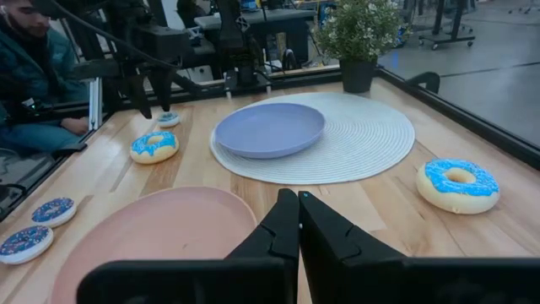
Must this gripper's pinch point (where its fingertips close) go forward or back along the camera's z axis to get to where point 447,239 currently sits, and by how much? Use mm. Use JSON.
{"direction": "forward", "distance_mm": 168}

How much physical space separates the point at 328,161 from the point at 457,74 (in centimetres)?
296.5

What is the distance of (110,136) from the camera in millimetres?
593

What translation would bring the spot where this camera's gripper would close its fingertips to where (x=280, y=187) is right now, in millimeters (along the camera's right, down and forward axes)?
(3, 27, 267)

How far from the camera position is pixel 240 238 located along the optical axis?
0.959ft

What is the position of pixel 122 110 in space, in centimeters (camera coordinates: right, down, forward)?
(-39.8, -11.9, 73.3)

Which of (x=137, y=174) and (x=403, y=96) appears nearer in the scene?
(x=137, y=174)

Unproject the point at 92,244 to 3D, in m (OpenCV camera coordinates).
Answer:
(-0.194, 0.098, 0.295)

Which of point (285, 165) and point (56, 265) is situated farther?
point (285, 165)

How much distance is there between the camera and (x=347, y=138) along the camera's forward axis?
470mm

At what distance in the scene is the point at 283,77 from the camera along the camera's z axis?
0.777 m

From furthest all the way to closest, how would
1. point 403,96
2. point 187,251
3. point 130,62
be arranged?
point 403,96, point 130,62, point 187,251

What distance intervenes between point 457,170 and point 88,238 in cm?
43.1

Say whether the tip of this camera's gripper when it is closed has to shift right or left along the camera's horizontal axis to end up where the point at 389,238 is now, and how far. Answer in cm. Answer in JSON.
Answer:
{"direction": "right", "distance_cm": 11.4}

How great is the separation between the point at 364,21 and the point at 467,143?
31.3 centimetres

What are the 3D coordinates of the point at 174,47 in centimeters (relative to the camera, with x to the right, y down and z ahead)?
(-13.7, -15.1, 38.6)

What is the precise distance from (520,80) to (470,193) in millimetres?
3087

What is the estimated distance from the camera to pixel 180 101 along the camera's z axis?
73.7cm

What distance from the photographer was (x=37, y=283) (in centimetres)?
28.2

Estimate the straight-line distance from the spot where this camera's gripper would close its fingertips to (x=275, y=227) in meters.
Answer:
0.036

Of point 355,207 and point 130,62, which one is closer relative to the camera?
point 355,207

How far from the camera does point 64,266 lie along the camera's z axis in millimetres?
265

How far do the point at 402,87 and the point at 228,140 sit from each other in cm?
44.0

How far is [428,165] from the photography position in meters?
0.339

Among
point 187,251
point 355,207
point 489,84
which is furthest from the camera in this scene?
point 489,84

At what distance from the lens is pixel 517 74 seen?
260.3 cm

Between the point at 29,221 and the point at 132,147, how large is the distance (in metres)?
0.171
